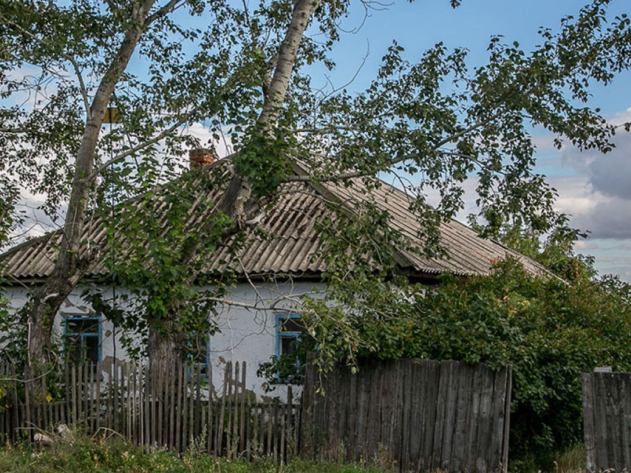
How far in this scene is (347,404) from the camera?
1092 cm

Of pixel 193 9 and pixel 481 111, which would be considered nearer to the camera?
pixel 481 111

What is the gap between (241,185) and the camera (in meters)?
12.0

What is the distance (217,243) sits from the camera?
1185 cm

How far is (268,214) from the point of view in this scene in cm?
1666

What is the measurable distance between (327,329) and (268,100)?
3472 millimetres

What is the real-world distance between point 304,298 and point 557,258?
1799cm

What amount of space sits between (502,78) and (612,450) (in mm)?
4641

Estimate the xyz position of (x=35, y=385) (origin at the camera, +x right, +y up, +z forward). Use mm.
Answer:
(-3824, -2046, 11634)

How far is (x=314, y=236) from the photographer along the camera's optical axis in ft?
51.9

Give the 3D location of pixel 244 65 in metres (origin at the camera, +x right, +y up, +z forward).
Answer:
(-0.98, 2.36, 11.93)

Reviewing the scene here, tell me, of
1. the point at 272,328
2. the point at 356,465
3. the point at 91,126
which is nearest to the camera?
the point at 356,465

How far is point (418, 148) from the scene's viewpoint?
11.5 metres

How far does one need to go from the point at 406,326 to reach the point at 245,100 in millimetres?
3659

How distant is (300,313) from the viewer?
36.8 feet

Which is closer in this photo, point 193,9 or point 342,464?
point 342,464

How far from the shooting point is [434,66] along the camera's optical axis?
38.5 feet

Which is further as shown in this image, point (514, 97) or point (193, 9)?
point (193, 9)

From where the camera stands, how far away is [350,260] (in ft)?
39.2

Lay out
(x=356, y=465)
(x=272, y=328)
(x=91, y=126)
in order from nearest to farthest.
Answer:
(x=356, y=465), (x=91, y=126), (x=272, y=328)

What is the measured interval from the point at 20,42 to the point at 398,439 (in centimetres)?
817

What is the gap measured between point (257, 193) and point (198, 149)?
6.01ft

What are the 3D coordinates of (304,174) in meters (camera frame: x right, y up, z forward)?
(-0.17, 0.89, 12.49)
